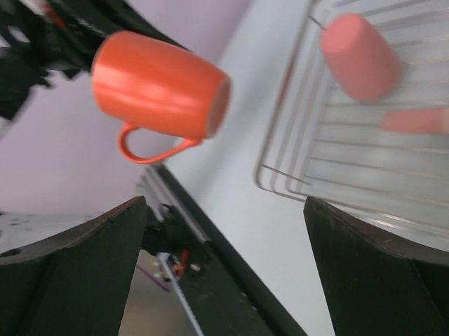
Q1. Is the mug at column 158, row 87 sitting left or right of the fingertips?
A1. Left.

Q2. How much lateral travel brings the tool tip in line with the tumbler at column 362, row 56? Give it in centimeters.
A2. 16.0 centimeters right.

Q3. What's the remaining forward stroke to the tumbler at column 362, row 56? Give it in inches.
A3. 8.8 inches.

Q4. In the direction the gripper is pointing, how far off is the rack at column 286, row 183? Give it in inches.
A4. 7.8 inches.

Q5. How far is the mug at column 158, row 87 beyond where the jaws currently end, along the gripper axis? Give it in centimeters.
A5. 10.8 centimeters.

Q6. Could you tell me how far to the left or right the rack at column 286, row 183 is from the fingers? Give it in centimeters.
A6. 10.2 centimeters right.

